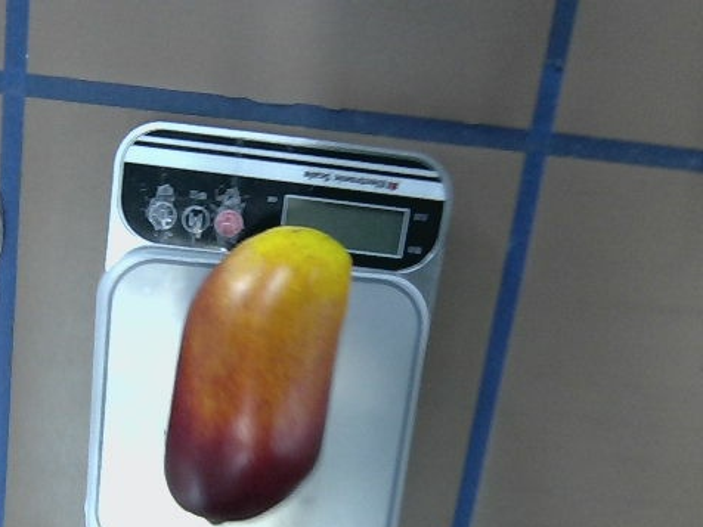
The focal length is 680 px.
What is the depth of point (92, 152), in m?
0.309
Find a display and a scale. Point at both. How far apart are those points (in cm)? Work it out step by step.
Display: at (344, 225), depth ≈ 29.8 cm
Scale: at (380, 428), depth ≈ 30.7 cm
Gap in the image plane ≈ 9.1 cm
Depth gap = 30.7 - 29.8 = 0.9 cm
Distance = sqrt(gap in the image plane^2 + depth gap^2) = sqrt(9.1^2 + 0.9^2) = 9.1 cm
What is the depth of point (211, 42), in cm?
30.1
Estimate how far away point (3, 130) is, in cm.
30.6
